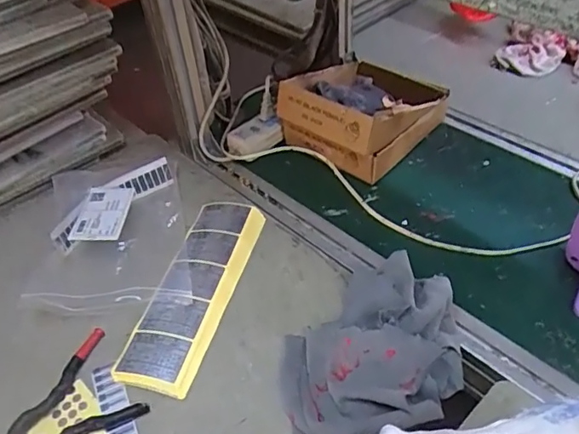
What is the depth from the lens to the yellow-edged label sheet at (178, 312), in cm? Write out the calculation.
Edge pixels: (238, 203), (145, 389)
Real size across the line of sight ≈ 26.1 cm
Apparent size = √((238 - 145)² + (389 - 203)²) = 208 px
Focal length ≈ 520 px
Depth = focal length × real size / apparent size = 520 × 26.1 / 208 = 65.2 cm
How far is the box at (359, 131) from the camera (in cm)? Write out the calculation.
Edge pixels: (276, 112), (446, 112)
Real size across the line of sight ≈ 27.0 cm
Apparent size = 446 - 276 = 170 px
Depth = focal length × real size / apparent size = 520 × 27.0 / 170 = 82.6 cm
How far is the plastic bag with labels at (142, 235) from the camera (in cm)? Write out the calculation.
Edge pixels: (22, 302), (175, 163)
Real size across the line of sight ≈ 28.0 cm
Apparent size = √((175 - 22)² + (302 - 163)²) = 207 px
Depth = focal length × real size / apparent size = 520 × 28.0 / 207 = 70.3 cm
